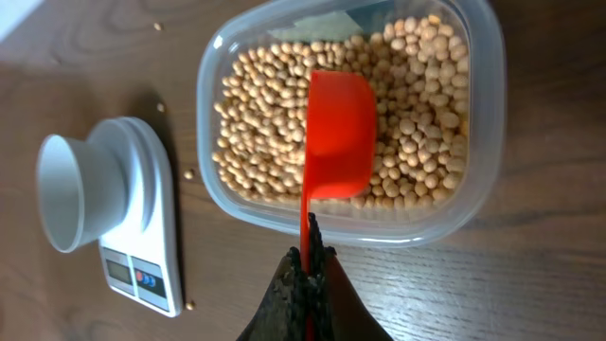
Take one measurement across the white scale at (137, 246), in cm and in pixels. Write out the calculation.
Actual size ≈ 22.1 cm
Edges: (125, 118), (146, 306)
Size in the image = sqrt((146 - 125)^2 + (306 - 118)^2) = 189 px
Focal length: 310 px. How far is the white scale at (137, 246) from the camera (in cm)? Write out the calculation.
Distance from the camera = focal length * actual size / size in the image = 310 * 22.1 / 189 = 36.2 cm
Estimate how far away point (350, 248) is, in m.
0.220
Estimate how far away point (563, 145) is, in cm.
15.1
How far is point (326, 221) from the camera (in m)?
0.155
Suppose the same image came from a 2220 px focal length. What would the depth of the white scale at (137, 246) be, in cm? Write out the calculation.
Distance from the camera = focal length * actual size / size in the image = 2220 * 22.1 / 189 = 259.6 cm
